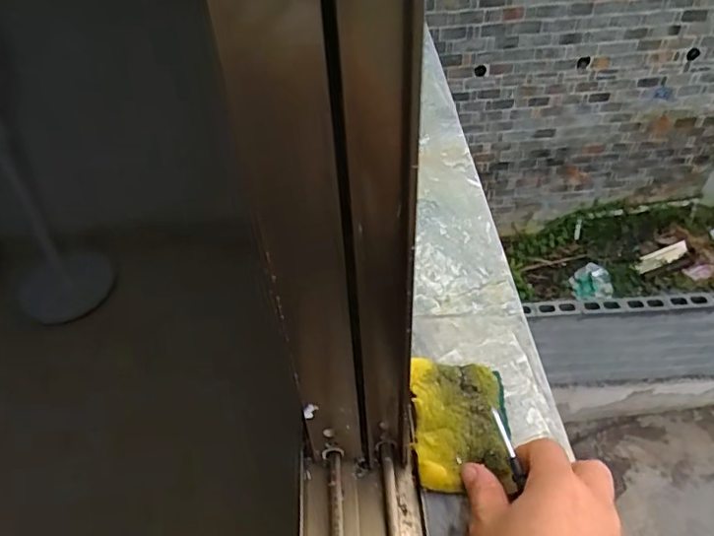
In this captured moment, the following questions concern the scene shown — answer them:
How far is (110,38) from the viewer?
3.772ft

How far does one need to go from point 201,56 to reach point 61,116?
45.1cm

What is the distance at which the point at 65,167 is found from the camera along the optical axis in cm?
156.3

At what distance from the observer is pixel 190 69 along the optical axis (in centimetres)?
128.1

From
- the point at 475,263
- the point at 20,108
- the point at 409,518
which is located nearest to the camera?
the point at 409,518

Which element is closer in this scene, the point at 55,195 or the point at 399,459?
the point at 399,459

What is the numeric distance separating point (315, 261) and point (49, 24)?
81.5cm

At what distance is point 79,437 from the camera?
1.819 m

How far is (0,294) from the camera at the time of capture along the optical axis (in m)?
1.855

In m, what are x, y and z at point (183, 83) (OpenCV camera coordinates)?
(-0.418, -0.445, 1.329)

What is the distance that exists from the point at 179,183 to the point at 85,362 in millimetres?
651

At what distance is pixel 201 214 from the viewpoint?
1.829 m

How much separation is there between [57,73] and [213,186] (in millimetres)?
578

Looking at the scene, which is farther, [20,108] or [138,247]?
[138,247]

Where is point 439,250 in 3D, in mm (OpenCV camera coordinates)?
(76, -16, 504)

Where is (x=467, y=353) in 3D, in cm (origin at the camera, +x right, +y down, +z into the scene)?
(8.6, 6.6, 42.8)

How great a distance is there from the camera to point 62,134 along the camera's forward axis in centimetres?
146.3

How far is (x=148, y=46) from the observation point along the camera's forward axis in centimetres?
118.5

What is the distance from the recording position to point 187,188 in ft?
5.721

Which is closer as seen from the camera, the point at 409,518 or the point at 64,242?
the point at 409,518

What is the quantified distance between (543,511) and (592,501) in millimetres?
27

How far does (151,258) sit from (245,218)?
0.375 meters

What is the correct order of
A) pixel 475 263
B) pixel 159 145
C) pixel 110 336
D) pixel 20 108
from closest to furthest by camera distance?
1. pixel 475 263
2. pixel 20 108
3. pixel 159 145
4. pixel 110 336
